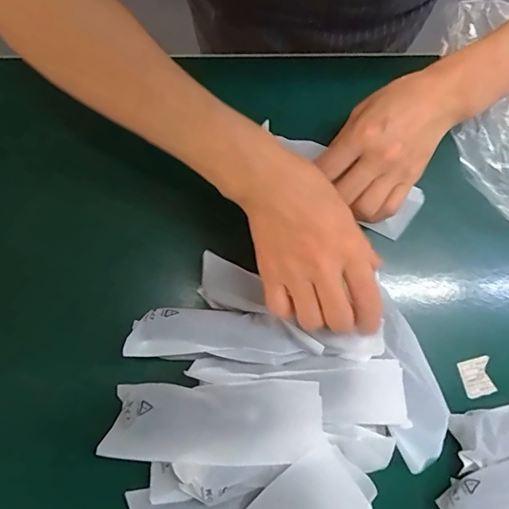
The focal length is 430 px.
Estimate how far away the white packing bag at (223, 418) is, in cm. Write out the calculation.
Endpoints: (109, 429), (322, 428)
Real span ≈ 14.9 cm
Span in the image = √((322 − 109)² + (429 − 428)²) = 213 px
Distance from the camera = focal length × real span ÷ span in the image = 430 × 14.9 ÷ 213 = 30.1 cm
